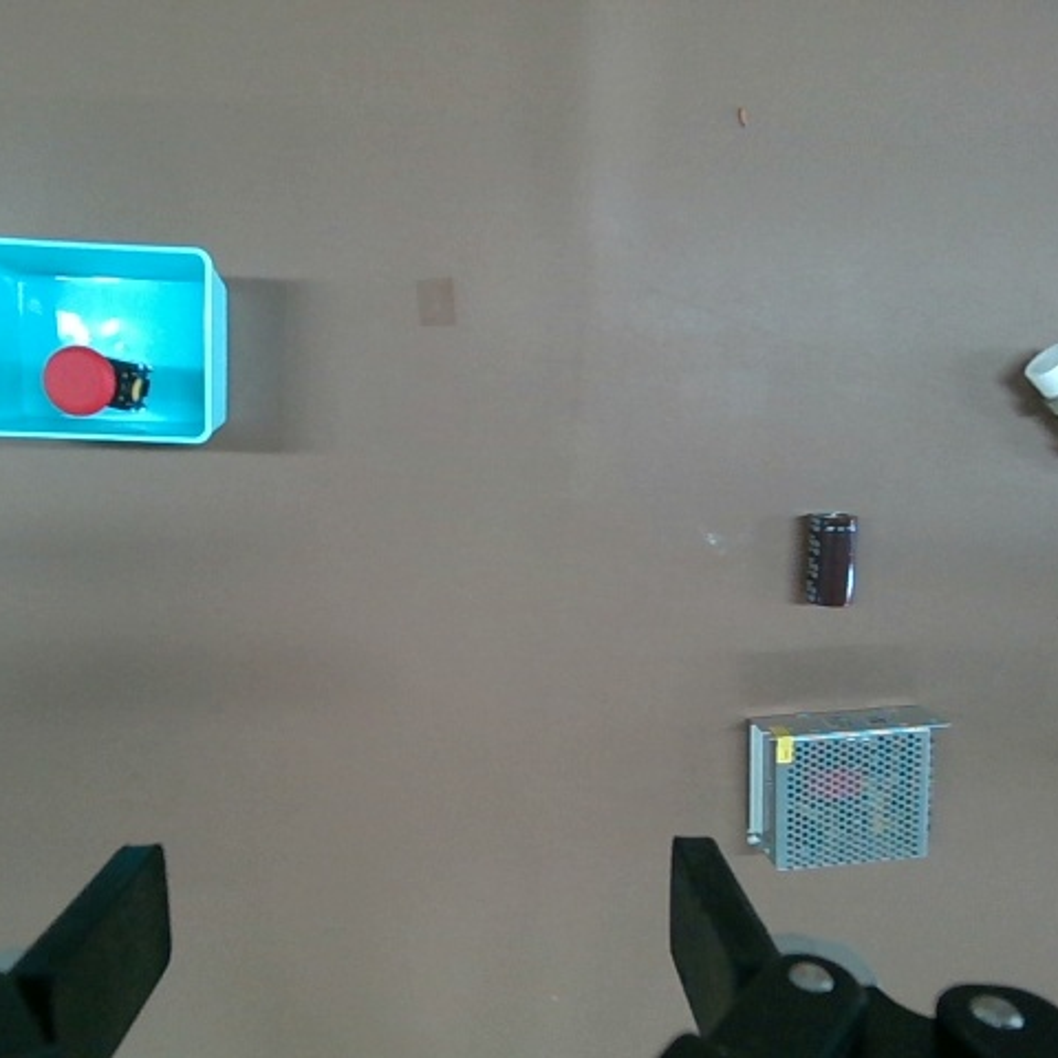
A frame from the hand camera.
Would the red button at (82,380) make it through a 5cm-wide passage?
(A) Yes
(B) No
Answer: (A)
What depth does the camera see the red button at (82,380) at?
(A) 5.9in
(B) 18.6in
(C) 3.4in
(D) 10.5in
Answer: (B)
